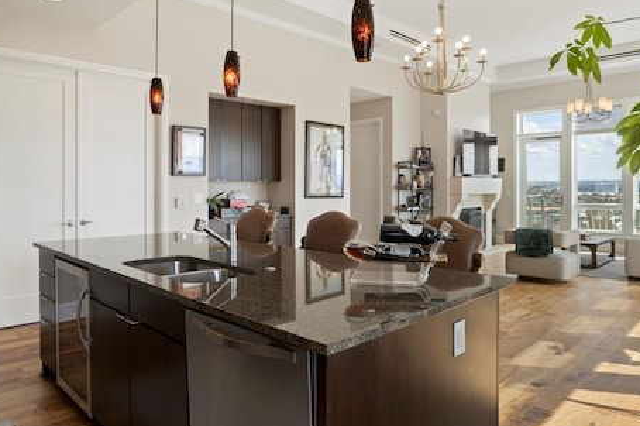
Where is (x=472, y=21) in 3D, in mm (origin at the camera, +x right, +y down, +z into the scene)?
(2027, -2547, 6377)

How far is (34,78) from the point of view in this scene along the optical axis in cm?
391

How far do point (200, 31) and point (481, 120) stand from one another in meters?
5.68

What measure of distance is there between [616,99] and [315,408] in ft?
31.9

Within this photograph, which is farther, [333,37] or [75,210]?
[333,37]

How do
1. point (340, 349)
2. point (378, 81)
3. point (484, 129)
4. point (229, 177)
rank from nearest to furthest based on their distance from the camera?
point (340, 349), point (229, 177), point (378, 81), point (484, 129)

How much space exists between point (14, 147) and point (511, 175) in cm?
915

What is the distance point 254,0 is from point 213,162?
5.95 feet

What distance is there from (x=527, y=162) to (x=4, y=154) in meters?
9.37

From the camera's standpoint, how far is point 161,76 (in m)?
4.55

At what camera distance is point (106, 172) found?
14.3 ft

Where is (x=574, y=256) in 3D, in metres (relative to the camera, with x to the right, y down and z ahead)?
(3.26, 0.54, 6.35)

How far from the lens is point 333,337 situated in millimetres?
1174

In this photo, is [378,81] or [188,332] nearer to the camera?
[188,332]

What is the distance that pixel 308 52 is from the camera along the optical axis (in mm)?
5949

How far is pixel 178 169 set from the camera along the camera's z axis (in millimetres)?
4720

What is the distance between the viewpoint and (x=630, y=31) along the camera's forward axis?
712cm

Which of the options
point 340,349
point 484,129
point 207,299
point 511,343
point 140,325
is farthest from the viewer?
point 484,129

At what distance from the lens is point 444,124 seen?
7.77m

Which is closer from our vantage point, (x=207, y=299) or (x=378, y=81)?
(x=207, y=299)

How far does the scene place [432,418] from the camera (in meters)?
1.56

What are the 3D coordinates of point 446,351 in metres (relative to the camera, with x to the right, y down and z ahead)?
(0.41, 0.45, 1.60)

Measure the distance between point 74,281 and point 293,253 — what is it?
115cm
